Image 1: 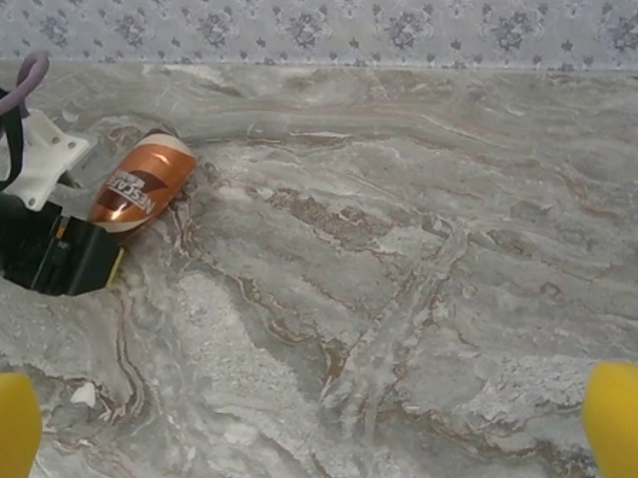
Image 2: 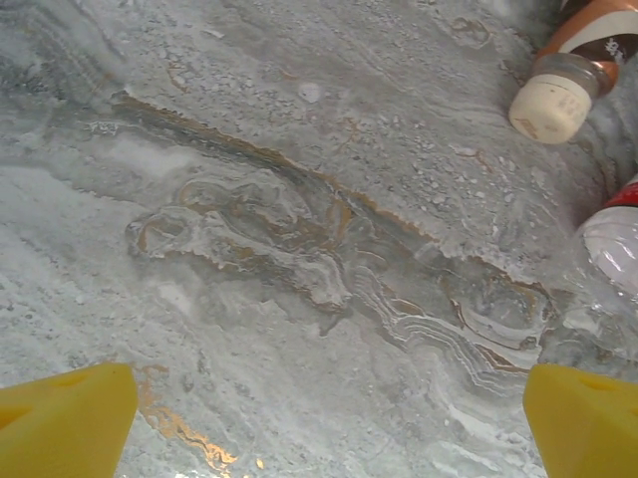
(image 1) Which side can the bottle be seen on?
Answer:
left
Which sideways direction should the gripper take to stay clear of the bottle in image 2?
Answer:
left
